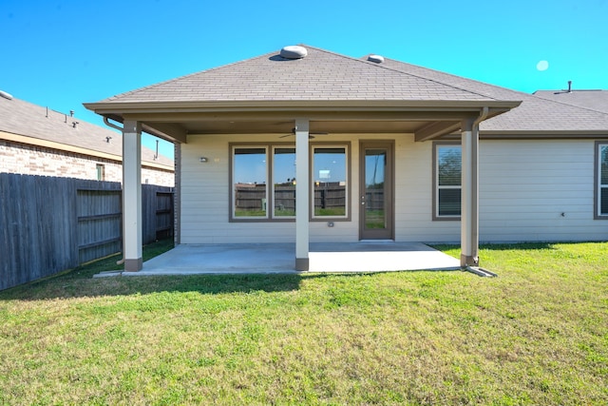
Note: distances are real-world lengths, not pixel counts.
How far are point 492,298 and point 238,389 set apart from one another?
131 inches

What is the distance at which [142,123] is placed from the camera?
18.9 feet

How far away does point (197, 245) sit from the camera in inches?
322

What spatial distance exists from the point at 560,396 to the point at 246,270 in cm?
432

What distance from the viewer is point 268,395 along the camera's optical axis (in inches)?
90.0

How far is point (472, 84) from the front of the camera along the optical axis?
29.9ft

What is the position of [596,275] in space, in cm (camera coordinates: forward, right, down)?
(512, 451, 111)

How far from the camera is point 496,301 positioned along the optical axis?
4.01m

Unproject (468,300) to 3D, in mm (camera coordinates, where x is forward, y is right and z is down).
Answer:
(4055, 2011, 1194)

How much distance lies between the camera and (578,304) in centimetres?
388

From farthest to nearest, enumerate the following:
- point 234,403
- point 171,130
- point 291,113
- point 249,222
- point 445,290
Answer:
point 249,222, point 171,130, point 291,113, point 445,290, point 234,403

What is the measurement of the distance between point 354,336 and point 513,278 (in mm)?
3249

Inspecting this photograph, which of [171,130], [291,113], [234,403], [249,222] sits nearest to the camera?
[234,403]

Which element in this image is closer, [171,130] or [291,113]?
[291,113]

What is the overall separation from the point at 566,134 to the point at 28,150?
1429 centimetres

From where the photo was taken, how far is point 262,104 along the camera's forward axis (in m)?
5.19

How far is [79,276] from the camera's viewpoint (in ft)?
17.9

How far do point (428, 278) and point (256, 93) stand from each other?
4007 millimetres

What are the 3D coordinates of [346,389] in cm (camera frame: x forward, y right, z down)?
(234, 30, 131)

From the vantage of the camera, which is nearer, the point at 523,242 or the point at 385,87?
the point at 385,87

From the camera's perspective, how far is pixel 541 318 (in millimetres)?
3516

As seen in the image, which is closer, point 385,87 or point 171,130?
point 385,87

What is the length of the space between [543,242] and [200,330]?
8.49 metres
